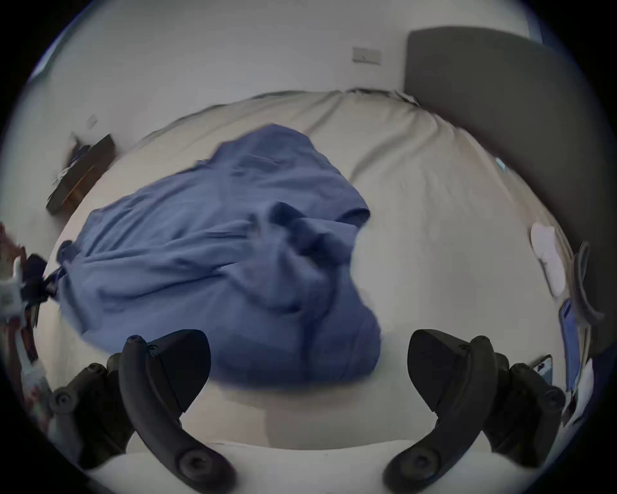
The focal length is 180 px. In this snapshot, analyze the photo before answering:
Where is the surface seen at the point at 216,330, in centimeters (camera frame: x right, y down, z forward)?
(-6.9, 6.1, 11.6)

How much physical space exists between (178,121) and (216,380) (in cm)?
145.4

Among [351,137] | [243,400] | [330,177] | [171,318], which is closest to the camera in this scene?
[243,400]

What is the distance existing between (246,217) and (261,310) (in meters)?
0.096

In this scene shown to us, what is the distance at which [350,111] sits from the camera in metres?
0.459

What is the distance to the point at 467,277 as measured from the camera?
0.448 feet

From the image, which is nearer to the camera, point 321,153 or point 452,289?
point 452,289

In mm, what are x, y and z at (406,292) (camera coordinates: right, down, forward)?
(82, 38, 137)

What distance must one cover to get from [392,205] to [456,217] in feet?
0.297

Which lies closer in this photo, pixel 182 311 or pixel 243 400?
pixel 243 400

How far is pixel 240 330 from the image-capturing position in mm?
115

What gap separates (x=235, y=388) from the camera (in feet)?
0.325

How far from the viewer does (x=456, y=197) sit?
0.669ft

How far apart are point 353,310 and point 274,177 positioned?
0.599ft

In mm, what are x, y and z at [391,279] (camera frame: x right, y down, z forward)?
(72, 27, 145)

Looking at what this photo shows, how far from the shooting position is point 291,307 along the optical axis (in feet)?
0.402

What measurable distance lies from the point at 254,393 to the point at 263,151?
0.294 metres

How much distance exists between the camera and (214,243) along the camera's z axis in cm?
15.9

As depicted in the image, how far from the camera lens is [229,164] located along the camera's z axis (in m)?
0.246

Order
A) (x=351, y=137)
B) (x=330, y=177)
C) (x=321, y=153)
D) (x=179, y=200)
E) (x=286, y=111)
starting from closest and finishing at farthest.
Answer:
(x=330, y=177) < (x=179, y=200) < (x=321, y=153) < (x=351, y=137) < (x=286, y=111)

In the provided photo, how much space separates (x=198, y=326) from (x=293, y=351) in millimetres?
78

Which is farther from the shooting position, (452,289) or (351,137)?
(351,137)

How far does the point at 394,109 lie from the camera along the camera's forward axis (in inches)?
19.67
